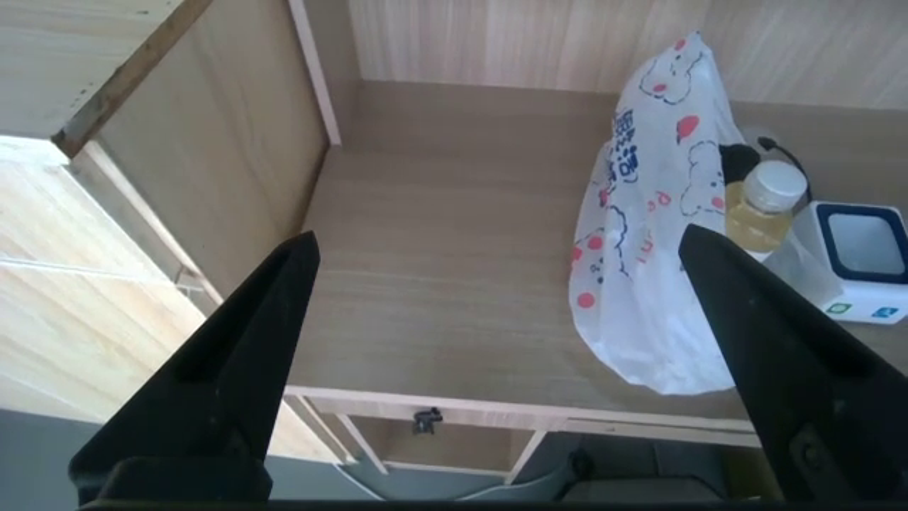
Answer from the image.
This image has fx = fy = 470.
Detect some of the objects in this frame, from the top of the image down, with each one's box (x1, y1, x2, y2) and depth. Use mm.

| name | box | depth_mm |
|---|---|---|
| white plastic bag | [569, 33, 743, 395] | 433 |
| bottle with white cap | [726, 160, 807, 260] | 370 |
| white box | [766, 202, 908, 324] | 461 |
| wooden drawer | [311, 397, 565, 430] | 534 |
| wooden drawer | [338, 414, 546, 484] | 985 |

